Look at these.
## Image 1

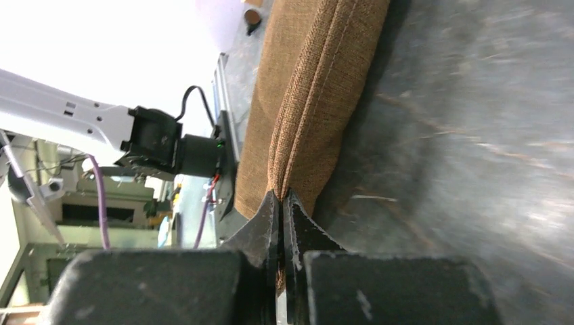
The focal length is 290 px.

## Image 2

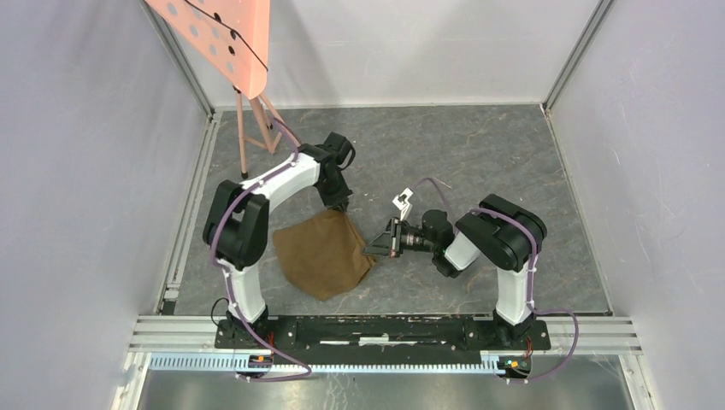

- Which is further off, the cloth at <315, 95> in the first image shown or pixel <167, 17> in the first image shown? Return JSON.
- {"answer": "pixel <167, 17> in the first image shown"}
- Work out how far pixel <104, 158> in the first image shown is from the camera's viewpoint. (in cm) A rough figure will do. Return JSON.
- {"answer_cm": 37}
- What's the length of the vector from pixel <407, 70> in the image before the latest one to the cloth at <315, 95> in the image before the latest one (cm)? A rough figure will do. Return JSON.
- {"answer_cm": 5}
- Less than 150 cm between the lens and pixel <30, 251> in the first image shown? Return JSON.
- {"answer": false}
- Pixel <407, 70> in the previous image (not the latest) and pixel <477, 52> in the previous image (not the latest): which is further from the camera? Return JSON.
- {"answer": "pixel <407, 70> in the previous image (not the latest)"}
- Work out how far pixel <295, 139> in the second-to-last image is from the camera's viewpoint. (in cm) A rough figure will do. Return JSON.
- {"answer_cm": 15}
